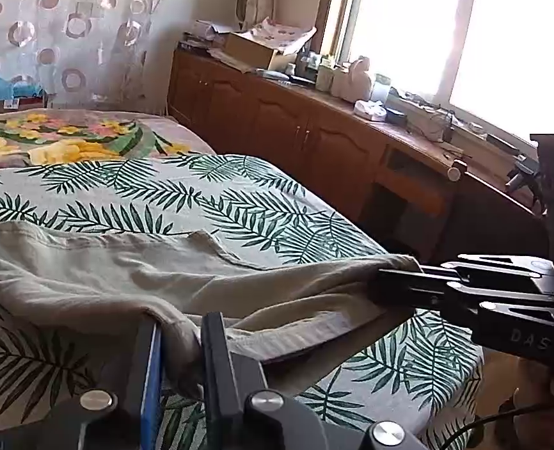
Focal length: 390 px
Q: From this vantage point, how far off is the grey-green pants at <128, 273>? (Use None if it's out of view.)
A: 0.213 m.
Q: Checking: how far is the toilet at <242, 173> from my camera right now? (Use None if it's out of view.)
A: None
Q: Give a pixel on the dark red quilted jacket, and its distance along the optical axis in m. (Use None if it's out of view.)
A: None
